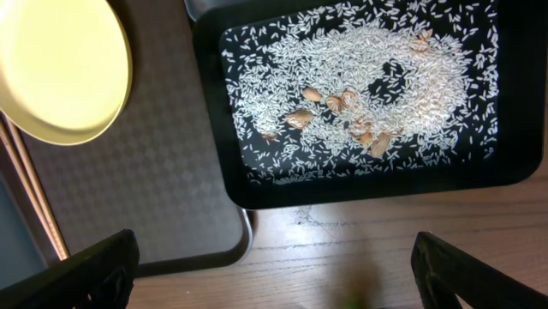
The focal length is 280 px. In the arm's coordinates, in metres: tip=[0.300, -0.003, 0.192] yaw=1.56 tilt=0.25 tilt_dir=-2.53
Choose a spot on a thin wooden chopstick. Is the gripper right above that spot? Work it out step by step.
Thin wooden chopstick: pixel (20, 145)
Going straight down, the gripper lands at: (300, 144)
Error right in the picture ≈ -0.350 m
Error up in the picture ≈ -0.014 m
Picture right, in the arm's axes = (cos(yaw), sin(yaw)) = (cos(1.56), sin(1.56)) = (0.011, 1.000)
Picture up, in the arm's axes = (-sin(yaw), cos(yaw)) = (-1.000, 0.011)
Move = error right · picture right + error up · picture up = -0.350 · (0.011, 1.000) + (-0.014) · (-1.000, 0.011) = (0.010, -0.350) m
Goal = tip + move = (0.300, -0.003) + (0.010, -0.350) = (0.310, -0.353) m
Distance to move = √(0.010² + (-0.350)²) = 0.350 m
Lined up (within 0.02 m)? 0.350 ≥ 0.02, so no
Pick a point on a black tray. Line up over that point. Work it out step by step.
Black tray: pixel (512, 164)
Going straight down, the gripper lands at: (300, 144)
Error right in the picture ≈ 0.193 m
Error up in the picture ≈ -0.009 m
Picture right, in the arm's axes = (cos(yaw), sin(yaw)) = (cos(1.56), sin(1.56)) = (0.011, 1.000)
Picture up, in the arm's axes = (-sin(yaw), cos(yaw)) = (-1.000, 0.011)
Move = error right · picture right + error up · picture up = 0.193 · (0.011, 1.000) + (-0.009) · (-1.000, 0.011) = (0.011, 0.193) m
Goal = tip + move = (0.300, -0.003) + (0.011, 0.193) = (0.311, 0.190) m
Distance to move = √(0.011² + 0.193²) = 0.193 m
Lined up to begin with (within 0.02 m)? 0.193 ≥ 0.02, so no
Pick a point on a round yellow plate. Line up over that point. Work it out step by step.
Round yellow plate: pixel (65, 55)
Going straight down, the gripper lands at: (300, 144)
Error right in the picture ≈ -0.263 m
Error up in the picture ≈ 0.092 m
Picture right, in the arm's axes = (cos(yaw), sin(yaw)) = (cos(1.56), sin(1.56)) = (0.011, 1.000)
Picture up, in the arm's axes = (-sin(yaw), cos(yaw)) = (-1.000, 0.011)
Move = error right · picture right + error up · picture up = -0.263 · (0.011, 1.000) + 0.092 · (-1.000, 0.011) = (-0.095, -0.262) m
Goal = tip + move = (0.300, -0.003) + (-0.095, -0.262) = (0.205, -0.265) m
Distance to move = √((-0.095)² + (-0.262)²) = 0.279 m
Lined up to begin with (within 0.02 m)? 0.279 ≥ 0.02, so no
